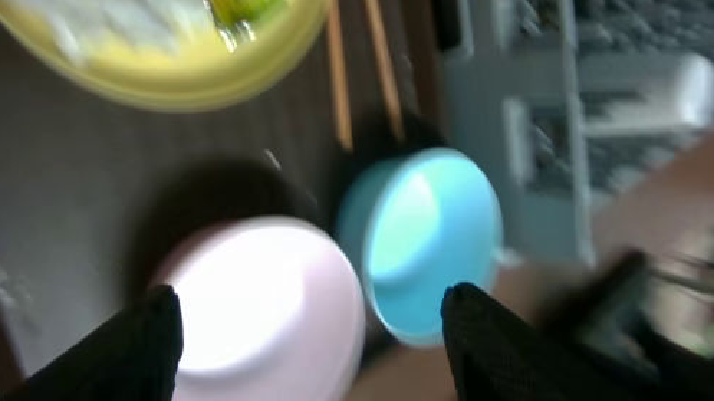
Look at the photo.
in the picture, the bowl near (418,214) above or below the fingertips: above
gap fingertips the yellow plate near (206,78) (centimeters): 18
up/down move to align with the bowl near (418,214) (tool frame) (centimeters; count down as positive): 13
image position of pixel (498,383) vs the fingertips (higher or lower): lower
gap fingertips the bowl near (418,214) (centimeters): 26
